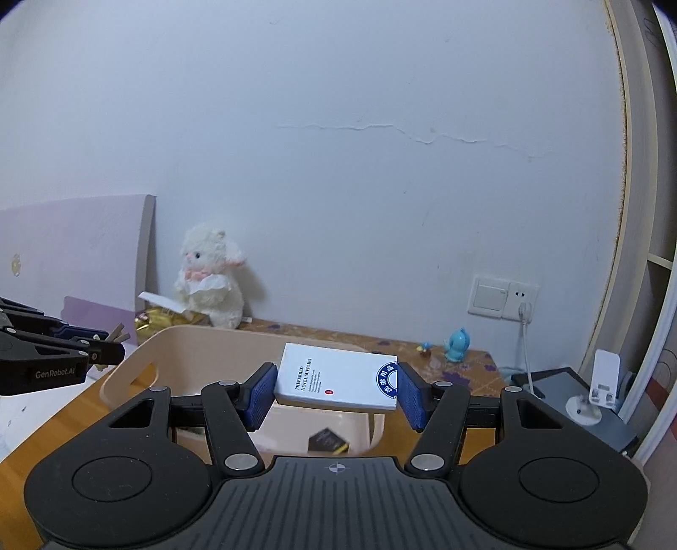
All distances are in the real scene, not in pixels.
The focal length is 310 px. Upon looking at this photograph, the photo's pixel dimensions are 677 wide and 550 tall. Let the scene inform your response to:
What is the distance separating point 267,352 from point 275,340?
0.021 metres

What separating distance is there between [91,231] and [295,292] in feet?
1.969

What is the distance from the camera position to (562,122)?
485 millimetres

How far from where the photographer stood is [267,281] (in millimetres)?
698

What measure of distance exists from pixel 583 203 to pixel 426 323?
47.7 cm

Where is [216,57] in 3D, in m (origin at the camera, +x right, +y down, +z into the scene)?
(-0.277, -0.557, 0.542)

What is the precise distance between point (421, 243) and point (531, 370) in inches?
17.21

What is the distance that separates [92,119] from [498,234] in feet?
3.718

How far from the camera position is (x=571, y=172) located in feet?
1.702

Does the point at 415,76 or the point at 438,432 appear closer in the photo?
the point at 438,432

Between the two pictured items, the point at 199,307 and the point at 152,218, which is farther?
the point at 152,218

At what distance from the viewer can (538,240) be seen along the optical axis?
0.582 metres

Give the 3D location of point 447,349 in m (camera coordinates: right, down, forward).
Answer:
(0.235, 0.110, 0.627)

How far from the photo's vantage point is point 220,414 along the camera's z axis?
3.01 inches

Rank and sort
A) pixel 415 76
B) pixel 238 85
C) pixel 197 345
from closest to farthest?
1. pixel 197 345
2. pixel 415 76
3. pixel 238 85

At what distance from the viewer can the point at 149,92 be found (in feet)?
1.908

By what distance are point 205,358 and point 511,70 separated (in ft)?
2.651

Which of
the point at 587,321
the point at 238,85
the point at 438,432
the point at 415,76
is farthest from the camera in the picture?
the point at 587,321

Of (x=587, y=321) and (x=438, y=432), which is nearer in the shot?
(x=438, y=432)

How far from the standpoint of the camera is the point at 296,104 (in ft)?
1.859

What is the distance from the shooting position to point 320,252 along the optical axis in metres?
0.661

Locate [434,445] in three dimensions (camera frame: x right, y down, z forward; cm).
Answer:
(2.2, 3.4, 6.4)

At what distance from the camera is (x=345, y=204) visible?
0.622 metres
